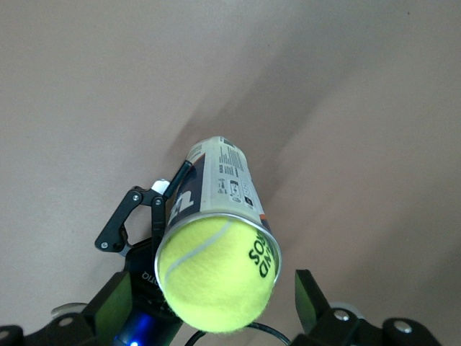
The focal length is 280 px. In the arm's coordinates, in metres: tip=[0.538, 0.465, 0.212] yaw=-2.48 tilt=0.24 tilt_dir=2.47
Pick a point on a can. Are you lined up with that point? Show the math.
Can: pixel (217, 187)
Spot straight below the gripper: (213, 275)
Error right in the image ≈ 0.004 m
Error up in the image ≈ 0.040 m
Image right, in the arm's axes = (cos(yaw), sin(yaw)) = (cos(-2.48), sin(-2.48)) = (-0.789, -0.614)
Image up, in the arm's axes = (-sin(yaw), cos(yaw)) = (0.614, -0.789)
Move = error right × image right + error up × image up = 0.004 × (-0.789, -0.614) + 0.040 × (0.614, -0.789) = (0.021, -0.034) m
New position = tip + move = (0.538, 0.465) + (0.021, -0.034) = (0.559, 0.431) m
Length of the move = √(0.021² + (-0.034)²) = 0.040 m
Lined up (within 0.02 m)? 0.040 ≥ 0.02, so no
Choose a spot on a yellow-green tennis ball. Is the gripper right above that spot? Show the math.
Yellow-green tennis ball: pixel (217, 266)
Spot straight below the gripper: (213, 275)
Error right in the image ≈ 0.002 m
Error up in the image ≈ 0.017 m
Image right, in the arm's axes = (cos(yaw), sin(yaw)) = (cos(-2.48), sin(-2.48)) = (-0.789, -0.614)
Image up, in the arm's axes = (-sin(yaw), cos(yaw)) = (0.614, -0.789)
Move = error right × image right + error up × image up = 0.002 × (-0.789, -0.614) + 0.017 × (0.614, -0.789) = (0.009, -0.015) m
New position = tip + move = (0.538, 0.465) + (0.009, -0.015) = (0.547, 0.450) m
Length of the move = √(0.009² + (-0.015)²) = 0.017 m
Lined up (within 0.02 m)? 0.017 < 0.02, so yes
